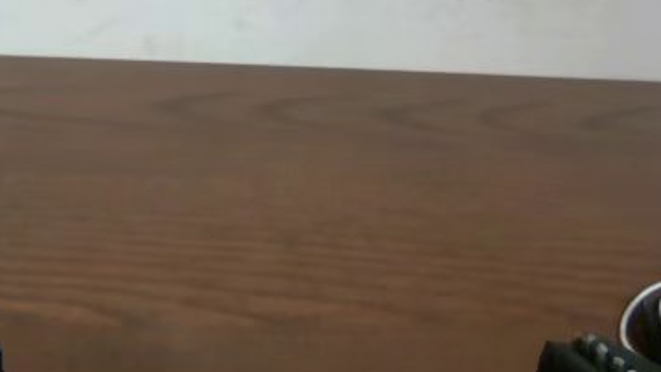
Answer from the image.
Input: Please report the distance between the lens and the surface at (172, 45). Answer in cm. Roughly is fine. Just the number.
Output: 59
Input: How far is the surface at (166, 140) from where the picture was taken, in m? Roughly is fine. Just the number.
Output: 0.47
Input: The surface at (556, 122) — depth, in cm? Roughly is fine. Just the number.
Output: 58
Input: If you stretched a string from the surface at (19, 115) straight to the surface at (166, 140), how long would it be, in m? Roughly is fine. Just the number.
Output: 0.13
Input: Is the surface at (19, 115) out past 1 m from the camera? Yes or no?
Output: no
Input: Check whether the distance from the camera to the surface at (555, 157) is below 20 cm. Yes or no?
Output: no
